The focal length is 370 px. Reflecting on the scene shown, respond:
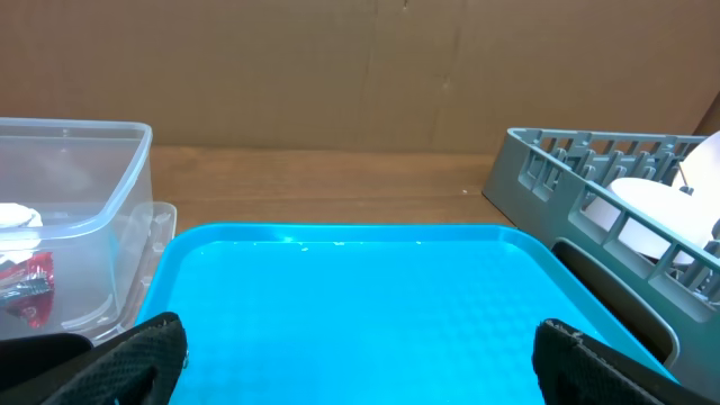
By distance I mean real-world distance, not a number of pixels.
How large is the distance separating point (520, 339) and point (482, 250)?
0.416 ft

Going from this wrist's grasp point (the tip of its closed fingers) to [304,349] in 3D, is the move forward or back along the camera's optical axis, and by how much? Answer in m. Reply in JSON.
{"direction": "forward", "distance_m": 0.188}

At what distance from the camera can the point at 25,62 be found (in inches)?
18.52

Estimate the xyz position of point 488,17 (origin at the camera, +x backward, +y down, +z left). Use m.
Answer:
(-0.582, -0.299, -0.203)

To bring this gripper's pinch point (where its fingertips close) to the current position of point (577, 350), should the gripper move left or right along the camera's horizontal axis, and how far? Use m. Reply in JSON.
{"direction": "right", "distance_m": 0.047}

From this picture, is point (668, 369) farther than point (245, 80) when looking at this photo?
No

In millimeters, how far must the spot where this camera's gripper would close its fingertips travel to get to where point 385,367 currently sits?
206

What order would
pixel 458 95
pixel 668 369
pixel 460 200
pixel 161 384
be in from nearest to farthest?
pixel 161 384, pixel 668 369, pixel 460 200, pixel 458 95

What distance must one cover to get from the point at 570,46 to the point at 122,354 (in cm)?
77.6

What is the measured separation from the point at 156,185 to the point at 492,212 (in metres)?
0.448

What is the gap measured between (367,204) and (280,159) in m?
0.173

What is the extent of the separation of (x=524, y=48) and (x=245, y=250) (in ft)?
1.864

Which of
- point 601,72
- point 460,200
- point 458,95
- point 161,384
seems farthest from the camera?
point 601,72

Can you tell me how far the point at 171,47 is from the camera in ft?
1.637

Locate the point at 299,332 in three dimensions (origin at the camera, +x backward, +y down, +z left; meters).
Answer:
(-0.296, 0.104, 0.051)

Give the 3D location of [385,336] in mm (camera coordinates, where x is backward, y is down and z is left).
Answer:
(-303, 110, -19)

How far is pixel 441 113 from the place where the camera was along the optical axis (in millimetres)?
648

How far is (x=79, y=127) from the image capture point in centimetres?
33.0

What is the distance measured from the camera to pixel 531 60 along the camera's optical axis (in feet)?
2.096

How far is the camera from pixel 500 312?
1.135 ft

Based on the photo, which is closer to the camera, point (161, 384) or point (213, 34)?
point (161, 384)

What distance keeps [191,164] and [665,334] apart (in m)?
0.572

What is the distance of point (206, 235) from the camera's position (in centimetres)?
36.9

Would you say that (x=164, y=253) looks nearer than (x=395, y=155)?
Yes

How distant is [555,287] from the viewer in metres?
0.390

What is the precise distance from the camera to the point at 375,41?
1.831 ft

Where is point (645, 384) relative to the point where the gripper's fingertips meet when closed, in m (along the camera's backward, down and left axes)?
(0.033, -0.003, -0.049)
